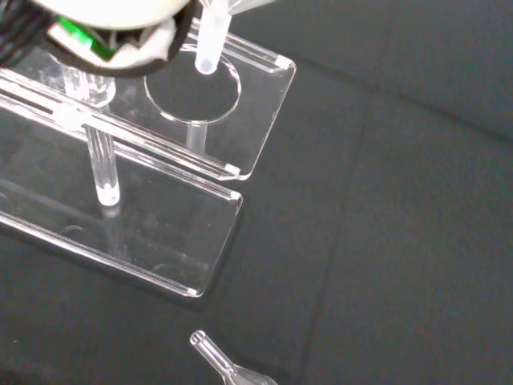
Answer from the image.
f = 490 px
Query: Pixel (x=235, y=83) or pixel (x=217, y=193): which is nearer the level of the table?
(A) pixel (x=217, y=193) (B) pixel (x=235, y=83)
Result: A
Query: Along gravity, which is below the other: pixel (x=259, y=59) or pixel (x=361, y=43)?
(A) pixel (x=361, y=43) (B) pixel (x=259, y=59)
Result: A
